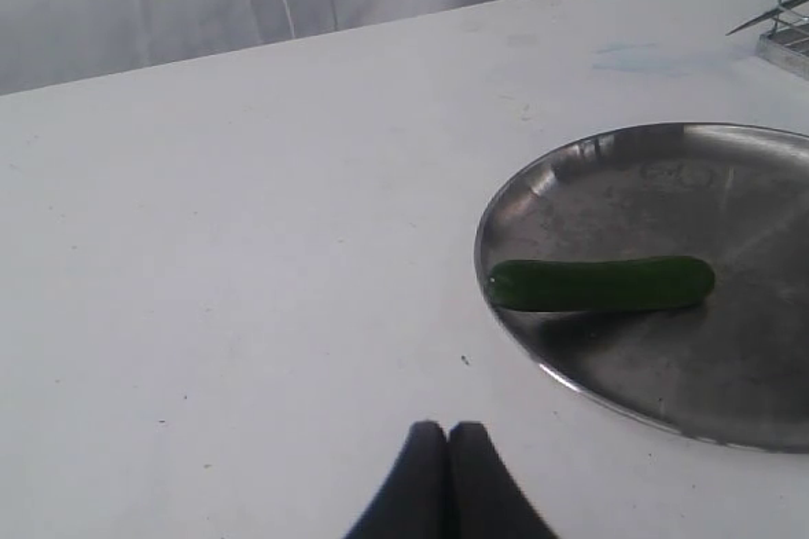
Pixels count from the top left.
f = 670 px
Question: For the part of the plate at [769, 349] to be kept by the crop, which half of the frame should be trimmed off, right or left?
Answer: left

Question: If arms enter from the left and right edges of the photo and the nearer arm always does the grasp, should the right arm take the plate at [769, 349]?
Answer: yes

